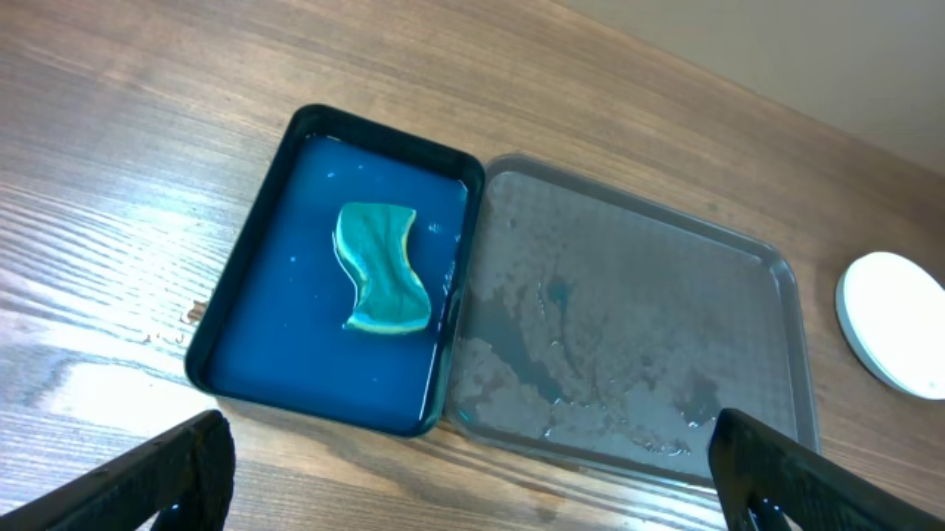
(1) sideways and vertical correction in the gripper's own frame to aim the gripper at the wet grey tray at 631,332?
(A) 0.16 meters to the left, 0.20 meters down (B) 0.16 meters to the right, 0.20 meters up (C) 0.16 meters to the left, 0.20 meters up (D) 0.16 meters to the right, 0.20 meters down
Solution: D
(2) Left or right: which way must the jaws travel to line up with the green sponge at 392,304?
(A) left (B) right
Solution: A
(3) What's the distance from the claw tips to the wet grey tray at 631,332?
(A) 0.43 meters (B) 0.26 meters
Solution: A
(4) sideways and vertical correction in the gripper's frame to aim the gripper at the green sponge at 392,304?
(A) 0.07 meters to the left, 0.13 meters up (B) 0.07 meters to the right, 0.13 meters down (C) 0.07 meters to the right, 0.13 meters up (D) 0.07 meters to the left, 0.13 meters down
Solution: D
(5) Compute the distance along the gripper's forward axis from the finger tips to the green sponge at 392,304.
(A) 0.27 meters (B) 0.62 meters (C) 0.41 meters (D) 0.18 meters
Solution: A
